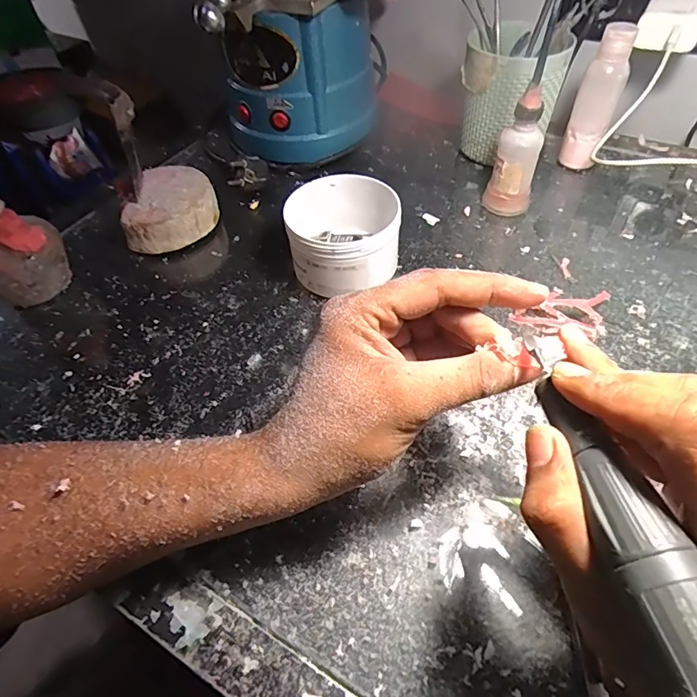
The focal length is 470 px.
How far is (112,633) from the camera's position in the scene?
47.1 centimetres

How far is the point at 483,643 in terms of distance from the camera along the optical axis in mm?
235

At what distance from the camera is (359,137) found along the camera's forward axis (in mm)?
542

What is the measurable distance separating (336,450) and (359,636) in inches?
4.22

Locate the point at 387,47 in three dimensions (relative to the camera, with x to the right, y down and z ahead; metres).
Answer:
(0.048, -0.377, 0.582)

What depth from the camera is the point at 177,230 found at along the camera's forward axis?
1.374 feet

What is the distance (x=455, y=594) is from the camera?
0.817 feet

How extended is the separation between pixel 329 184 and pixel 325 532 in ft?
0.901

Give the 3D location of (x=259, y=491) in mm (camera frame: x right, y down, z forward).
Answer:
(-41, 65, 214)

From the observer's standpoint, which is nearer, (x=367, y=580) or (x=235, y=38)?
(x=367, y=580)

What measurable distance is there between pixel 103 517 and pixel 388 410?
14.2cm

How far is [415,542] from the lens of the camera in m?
0.266

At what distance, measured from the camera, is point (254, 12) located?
1.325 feet

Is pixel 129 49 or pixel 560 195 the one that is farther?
pixel 129 49

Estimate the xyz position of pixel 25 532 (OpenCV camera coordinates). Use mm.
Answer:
(-150, 85, 215)

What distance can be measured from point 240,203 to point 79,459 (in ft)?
1.048

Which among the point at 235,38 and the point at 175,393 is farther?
the point at 235,38

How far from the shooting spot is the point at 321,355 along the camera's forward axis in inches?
8.46

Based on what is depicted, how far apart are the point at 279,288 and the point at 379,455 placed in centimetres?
23.3

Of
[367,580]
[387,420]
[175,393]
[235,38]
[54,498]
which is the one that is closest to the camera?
[387,420]

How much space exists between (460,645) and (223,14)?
18.67 inches

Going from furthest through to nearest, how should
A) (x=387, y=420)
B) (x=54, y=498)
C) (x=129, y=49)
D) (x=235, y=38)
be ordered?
(x=129, y=49), (x=235, y=38), (x=54, y=498), (x=387, y=420)

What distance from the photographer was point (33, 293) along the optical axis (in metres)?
0.395
